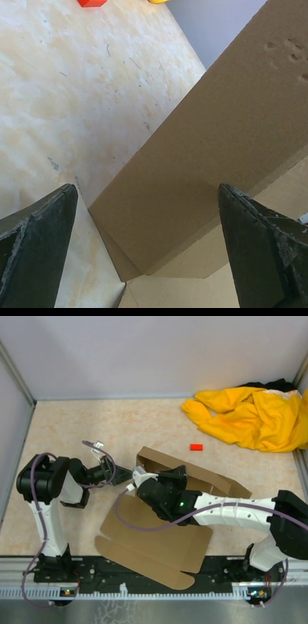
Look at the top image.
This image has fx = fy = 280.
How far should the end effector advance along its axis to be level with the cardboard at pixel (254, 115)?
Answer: 21 mm or so.
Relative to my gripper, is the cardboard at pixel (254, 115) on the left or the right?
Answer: The cardboard at pixel (254, 115)? right.
